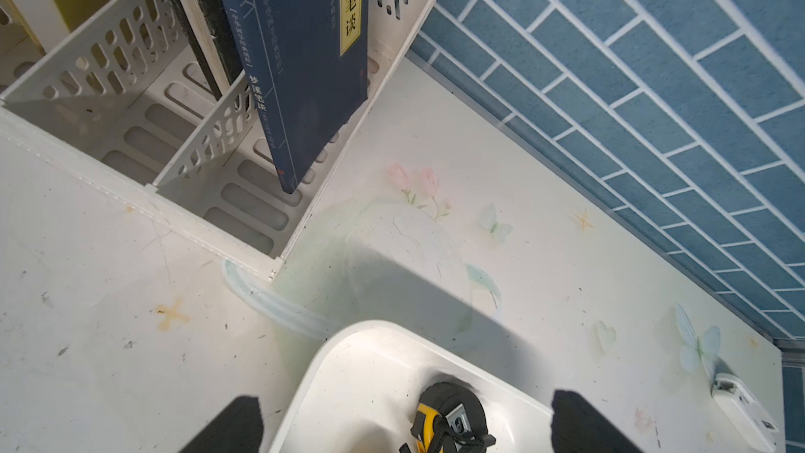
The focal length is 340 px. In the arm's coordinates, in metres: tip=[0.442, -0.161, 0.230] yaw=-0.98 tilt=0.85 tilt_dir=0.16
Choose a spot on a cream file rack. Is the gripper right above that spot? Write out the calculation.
Cream file rack: pixel (102, 51)
Spot straight below the gripper: (292, 342)
Offset right in the image ≈ -0.142 m
Offset up in the image ≈ 0.177 m
Image right, in the arm's axes = (cos(yaw), sin(yaw)) = (cos(-0.98), sin(-0.98)) = (0.557, -0.830)
Image up, in the arm's axes = (-sin(yaw), cos(yaw)) = (0.830, 0.557)
Move = offset right × image right + offset up × image up = -0.142 × (0.557, -0.830) + 0.177 × (0.830, 0.557) = (0.068, 0.216) m
New position = tip + move = (0.442, -0.161) + (0.068, 0.216) = (0.510, 0.055) m
Length of the move = √(0.068² + 0.216²) = 0.226 m
Lined up (within 0.02 m)? 0.226 ≥ 0.02, so no
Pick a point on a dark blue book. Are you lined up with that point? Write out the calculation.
Dark blue book: pixel (308, 36)
Spot straight below the gripper: (292, 342)
Offset right in the image ≈ -0.023 m (as if seen from straight overhead; perspective puts the point's pixel right of the landing spot)
Offset up in the image ≈ 0.176 m
Image right, in the arm's axes = (cos(yaw), sin(yaw)) = (cos(-0.98), sin(-0.98)) = (0.557, -0.830)
Image up, in the arm's axes = (-sin(yaw), cos(yaw)) = (0.830, 0.557)
Move = offset right × image right + offset up × image up = -0.023 × (0.557, -0.830) + 0.176 × (0.830, 0.557) = (0.133, 0.117) m
New position = tip + move = (0.442, -0.161) + (0.133, 0.117) = (0.575, -0.044) m
Length of the move = √(0.133² + 0.117²) = 0.177 m
Lined up (within 0.02 m)? 0.177 ≥ 0.02, so no
